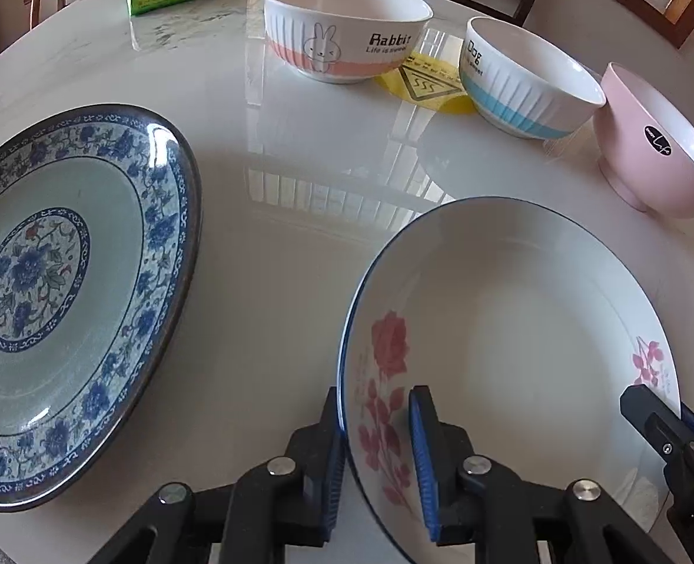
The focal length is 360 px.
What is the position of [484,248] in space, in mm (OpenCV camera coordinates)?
(63, -16, 158)

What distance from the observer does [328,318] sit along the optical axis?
0.141 m

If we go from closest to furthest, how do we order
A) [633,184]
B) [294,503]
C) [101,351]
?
[294,503] < [101,351] < [633,184]

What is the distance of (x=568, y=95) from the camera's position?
0.543ft

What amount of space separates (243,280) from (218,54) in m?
0.204

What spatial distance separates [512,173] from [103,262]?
0.750ft

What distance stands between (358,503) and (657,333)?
16.5 cm

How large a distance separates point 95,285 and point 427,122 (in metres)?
0.208

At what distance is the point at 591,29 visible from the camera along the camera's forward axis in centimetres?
67.8

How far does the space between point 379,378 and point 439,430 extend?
0.119 ft

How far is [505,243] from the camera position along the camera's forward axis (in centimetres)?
16.0

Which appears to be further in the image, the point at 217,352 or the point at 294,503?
the point at 217,352

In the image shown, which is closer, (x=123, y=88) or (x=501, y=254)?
(x=501, y=254)

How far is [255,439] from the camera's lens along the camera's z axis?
0.377 feet

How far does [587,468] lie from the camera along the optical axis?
0.392 feet

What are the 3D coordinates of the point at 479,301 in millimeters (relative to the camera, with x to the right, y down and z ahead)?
(59, 8, 152)

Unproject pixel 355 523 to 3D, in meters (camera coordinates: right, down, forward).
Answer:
(0.001, 0.084, 0.105)

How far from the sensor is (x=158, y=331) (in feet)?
0.327

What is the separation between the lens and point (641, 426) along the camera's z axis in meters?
0.113

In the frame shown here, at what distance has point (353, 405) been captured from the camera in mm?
107

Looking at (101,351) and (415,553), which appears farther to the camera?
(101,351)

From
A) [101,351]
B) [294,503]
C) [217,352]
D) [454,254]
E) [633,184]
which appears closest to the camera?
[294,503]

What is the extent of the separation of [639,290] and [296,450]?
17.9cm
